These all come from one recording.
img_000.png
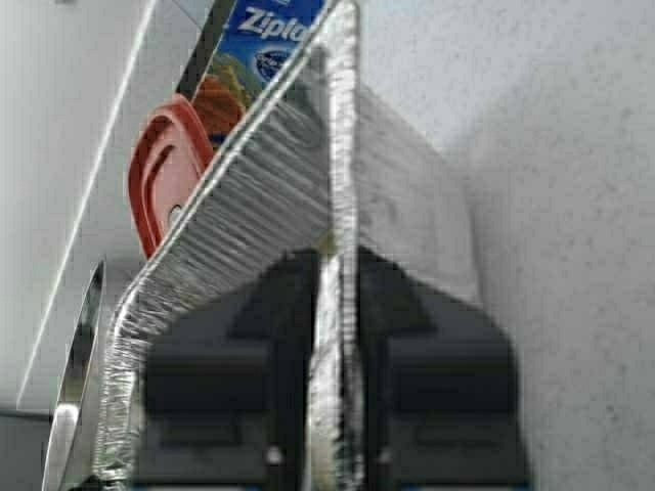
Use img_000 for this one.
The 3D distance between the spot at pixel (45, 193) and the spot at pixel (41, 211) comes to 3cm.
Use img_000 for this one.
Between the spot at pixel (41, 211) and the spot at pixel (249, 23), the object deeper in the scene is the spot at pixel (41, 211).
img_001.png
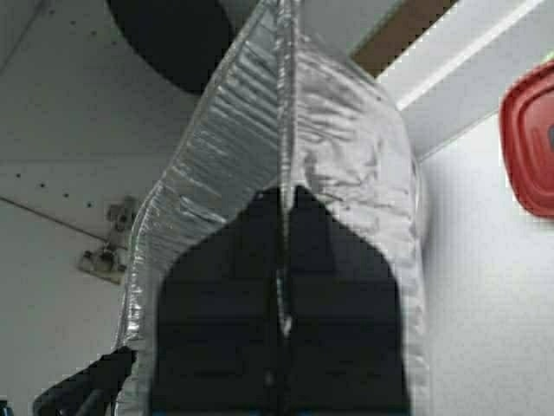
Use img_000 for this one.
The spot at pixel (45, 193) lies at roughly 57cm from the camera.
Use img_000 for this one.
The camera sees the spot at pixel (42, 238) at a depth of 63cm.
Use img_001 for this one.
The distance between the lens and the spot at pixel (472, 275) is 54cm.
